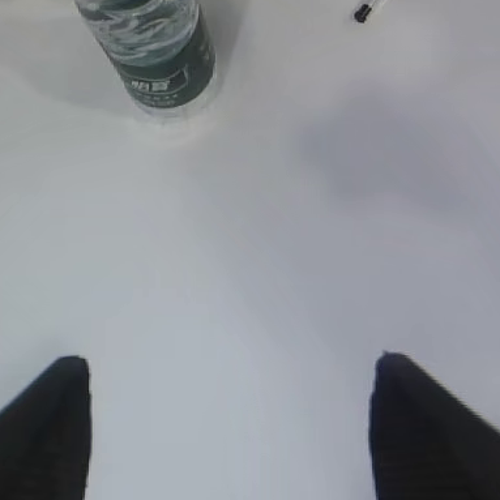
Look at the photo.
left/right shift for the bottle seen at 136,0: 0.04 meters to the left
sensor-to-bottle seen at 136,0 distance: 0.30 meters
